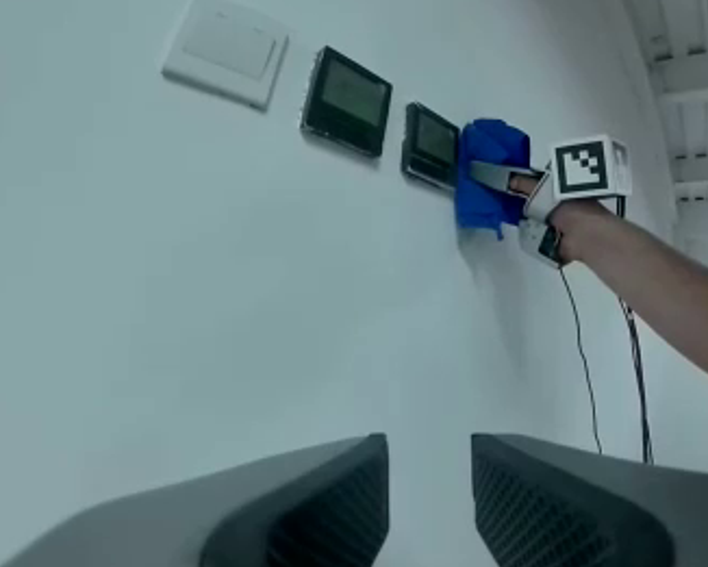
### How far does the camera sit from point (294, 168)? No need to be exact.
Roughly 11 in.

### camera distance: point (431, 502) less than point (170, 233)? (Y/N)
N.

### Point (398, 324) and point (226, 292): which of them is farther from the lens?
Probably point (398, 324).

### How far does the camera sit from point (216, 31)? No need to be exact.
9 in, roughly.

